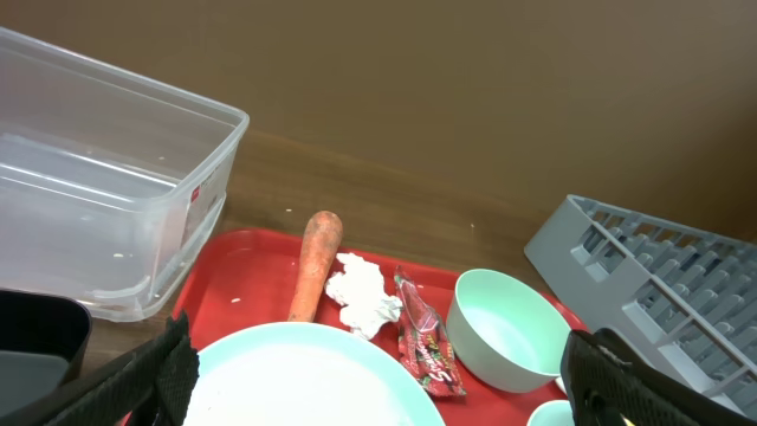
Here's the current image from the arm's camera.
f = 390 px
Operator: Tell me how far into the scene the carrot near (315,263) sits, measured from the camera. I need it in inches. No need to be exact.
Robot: That's 13 inches.
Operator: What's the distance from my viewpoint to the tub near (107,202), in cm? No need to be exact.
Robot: 20 centimetres or so.
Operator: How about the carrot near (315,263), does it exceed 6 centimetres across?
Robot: Nope.
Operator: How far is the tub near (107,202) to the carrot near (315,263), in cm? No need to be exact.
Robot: My estimate is 16 centimetres.
